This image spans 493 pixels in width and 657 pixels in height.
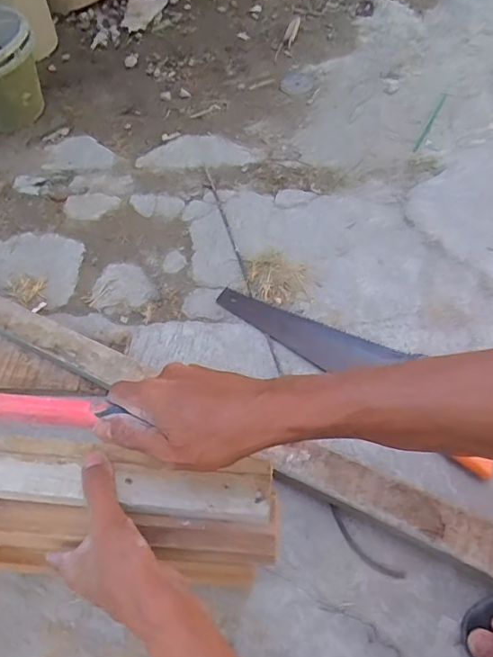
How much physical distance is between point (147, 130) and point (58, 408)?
0.929 metres

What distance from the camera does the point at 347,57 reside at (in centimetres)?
123.7

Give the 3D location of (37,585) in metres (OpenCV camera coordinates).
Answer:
(-0.262, 0.322, 0.629)

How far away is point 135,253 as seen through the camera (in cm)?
94.5

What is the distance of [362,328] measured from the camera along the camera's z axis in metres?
0.815

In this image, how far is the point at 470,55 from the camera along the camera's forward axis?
1220 millimetres

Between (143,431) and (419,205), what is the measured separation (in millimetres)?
777

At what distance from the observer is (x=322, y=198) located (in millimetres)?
983

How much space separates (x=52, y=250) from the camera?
3.095 ft

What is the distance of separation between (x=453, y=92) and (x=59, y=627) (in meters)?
1.270

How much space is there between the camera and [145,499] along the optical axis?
43.4 cm

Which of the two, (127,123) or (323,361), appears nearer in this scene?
(323,361)

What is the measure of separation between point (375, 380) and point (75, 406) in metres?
0.228

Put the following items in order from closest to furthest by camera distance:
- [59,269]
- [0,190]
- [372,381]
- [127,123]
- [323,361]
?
[372,381] → [323,361] → [59,269] → [0,190] → [127,123]

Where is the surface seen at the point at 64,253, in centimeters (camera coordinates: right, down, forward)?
(-34.2, -14.1, 94.1)

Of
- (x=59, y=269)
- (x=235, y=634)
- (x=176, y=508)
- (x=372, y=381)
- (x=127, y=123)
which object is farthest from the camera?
(x=127, y=123)

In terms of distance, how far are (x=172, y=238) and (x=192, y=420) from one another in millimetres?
646

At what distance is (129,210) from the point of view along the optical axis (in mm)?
986

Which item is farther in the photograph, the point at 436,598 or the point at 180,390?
the point at 436,598

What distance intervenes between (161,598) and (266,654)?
296 millimetres

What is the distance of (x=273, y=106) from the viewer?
3.881 feet

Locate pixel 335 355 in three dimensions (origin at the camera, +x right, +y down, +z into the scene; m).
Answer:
(0.137, 0.041, 0.785)

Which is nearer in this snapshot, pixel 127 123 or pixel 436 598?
pixel 436 598
